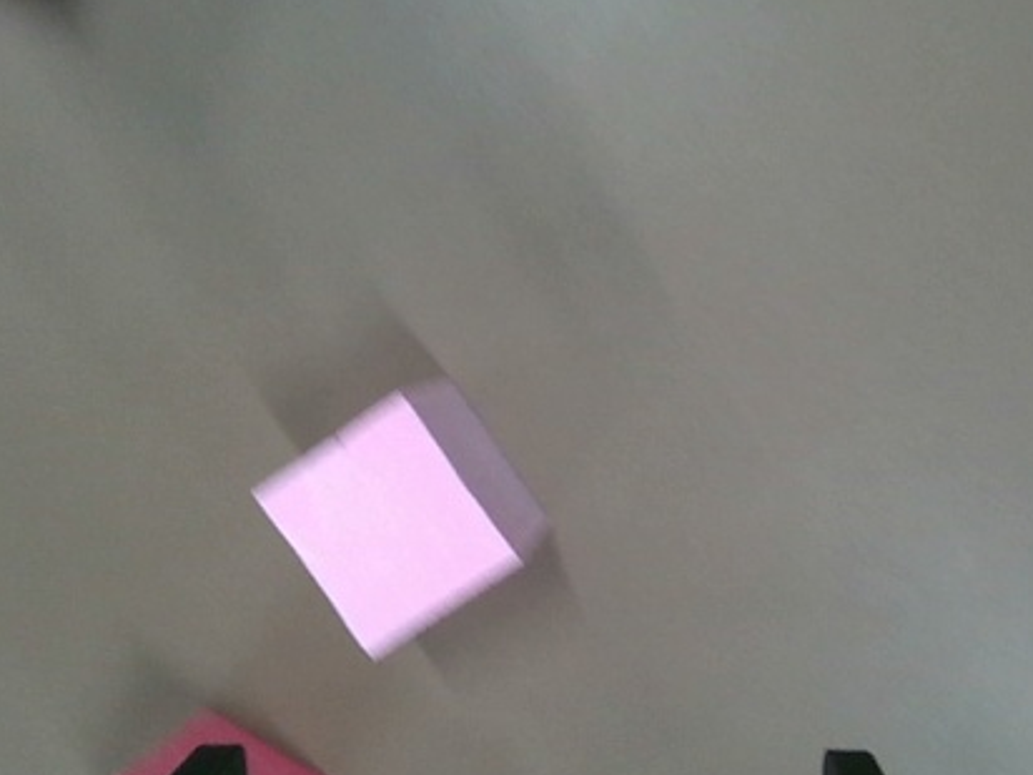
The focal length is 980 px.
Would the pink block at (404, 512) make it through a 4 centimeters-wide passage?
no
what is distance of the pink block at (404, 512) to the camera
30.2 centimeters from the camera.
